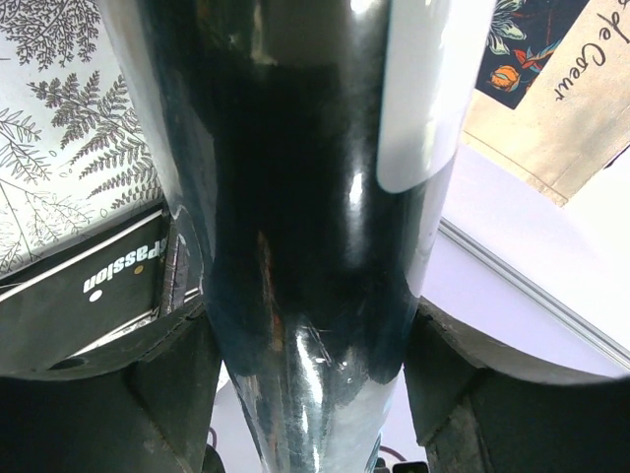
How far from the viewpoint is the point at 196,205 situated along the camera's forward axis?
0.254 ft

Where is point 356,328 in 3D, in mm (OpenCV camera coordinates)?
(10, 22, 96)

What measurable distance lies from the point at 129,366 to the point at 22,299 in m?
0.224

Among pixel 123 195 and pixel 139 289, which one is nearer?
pixel 123 195

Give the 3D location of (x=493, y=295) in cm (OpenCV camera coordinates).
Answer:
(45.4, 14.1, 97.9)

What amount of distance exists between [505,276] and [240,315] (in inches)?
40.59

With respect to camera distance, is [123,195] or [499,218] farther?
[499,218]

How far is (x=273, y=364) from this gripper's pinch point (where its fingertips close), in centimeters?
4.9

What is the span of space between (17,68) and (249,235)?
17.4 cm

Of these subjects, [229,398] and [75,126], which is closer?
[75,126]

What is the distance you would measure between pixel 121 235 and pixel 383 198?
0.252 metres

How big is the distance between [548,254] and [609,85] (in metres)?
0.605

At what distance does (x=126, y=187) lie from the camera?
0.878 ft

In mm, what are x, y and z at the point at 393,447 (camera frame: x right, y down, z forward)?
(169, 457, 838)

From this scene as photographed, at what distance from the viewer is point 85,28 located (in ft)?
0.603

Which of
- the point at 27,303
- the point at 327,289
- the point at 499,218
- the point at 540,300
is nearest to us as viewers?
the point at 327,289

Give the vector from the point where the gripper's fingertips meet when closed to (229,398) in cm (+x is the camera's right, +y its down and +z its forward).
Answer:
(-20.1, 35.1, 74.5)

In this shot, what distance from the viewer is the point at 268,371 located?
106 millimetres

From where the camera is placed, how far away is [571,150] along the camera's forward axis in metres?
0.368

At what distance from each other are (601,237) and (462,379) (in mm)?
808

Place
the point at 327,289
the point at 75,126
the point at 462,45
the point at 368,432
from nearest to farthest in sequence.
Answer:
1. the point at 462,45
2. the point at 327,289
3. the point at 368,432
4. the point at 75,126

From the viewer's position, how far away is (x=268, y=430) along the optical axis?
131 millimetres

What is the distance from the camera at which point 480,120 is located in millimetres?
424

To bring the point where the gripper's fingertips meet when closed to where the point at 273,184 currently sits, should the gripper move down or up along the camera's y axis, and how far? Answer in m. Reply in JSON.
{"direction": "up", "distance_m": 0.029}

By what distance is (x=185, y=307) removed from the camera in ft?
0.363

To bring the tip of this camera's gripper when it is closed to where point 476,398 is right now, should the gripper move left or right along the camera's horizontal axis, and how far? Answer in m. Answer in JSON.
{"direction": "right", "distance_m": 0.032}

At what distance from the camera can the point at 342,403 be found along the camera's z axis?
0.116m
